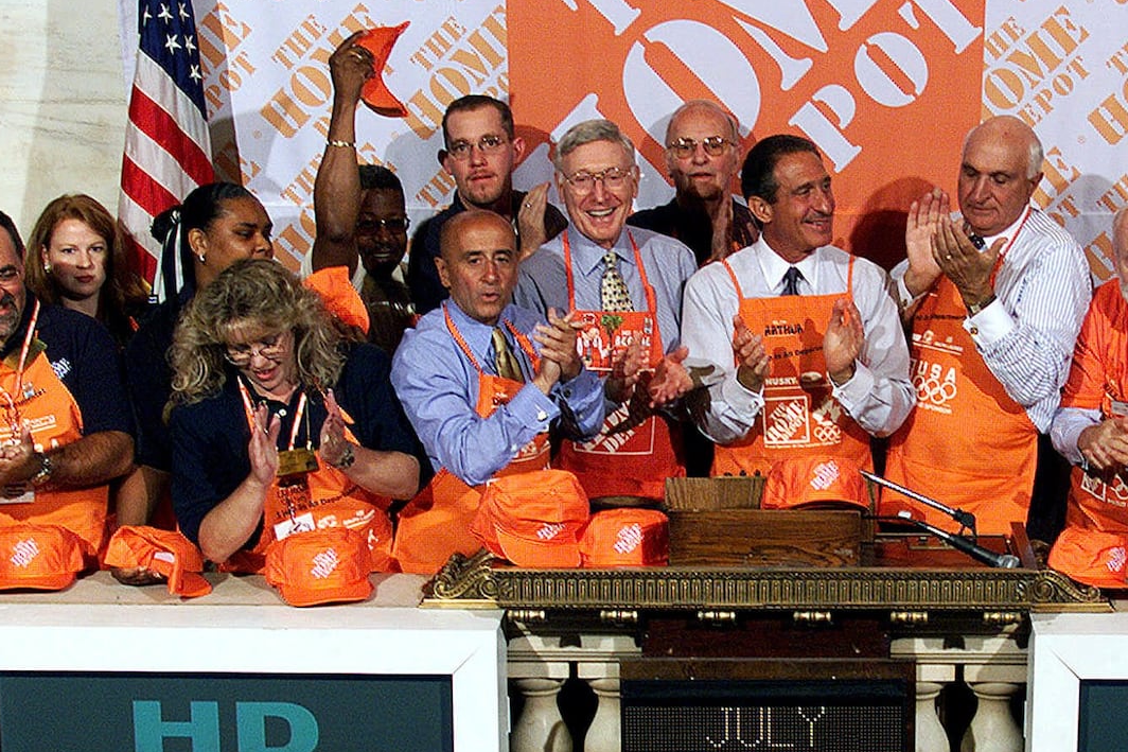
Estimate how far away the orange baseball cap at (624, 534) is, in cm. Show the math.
Edges: (582, 540), (668, 540)
Actual span ≈ 21.2 cm
Apparent span = 668 − 582 = 86 px
Focal length ≈ 1650 px
Distance = focal length × actual span ÷ apparent span = 1650 × 21.2 ÷ 86 = 406.7 cm
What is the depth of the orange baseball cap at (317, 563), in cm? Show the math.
Edges: (262, 568), (371, 568)
Actual span ≈ 26.4 cm
Apparent span = 371 − 262 = 109 px
Distance = focal length × actual span ÷ apparent span = 1650 × 26.4 ÷ 109 = 399.6 cm
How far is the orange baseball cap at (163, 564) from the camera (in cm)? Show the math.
Edges: (104, 555), (211, 588)
Actual span ≈ 27.8 cm
Apparent span = √((211 − 104)² + (588 − 555)²) = 112 px
Distance = focal length × actual span ÷ apparent span = 1650 × 27.8 ÷ 112 = 409.6 cm
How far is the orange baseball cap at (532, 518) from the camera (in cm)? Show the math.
Edges: (476, 518), (589, 518)
Actual span ≈ 28.0 cm
Apparent span = 589 − 476 = 113 px
Distance = focal length × actual span ÷ apparent span = 1650 × 28.0 ÷ 113 = 408.8 cm
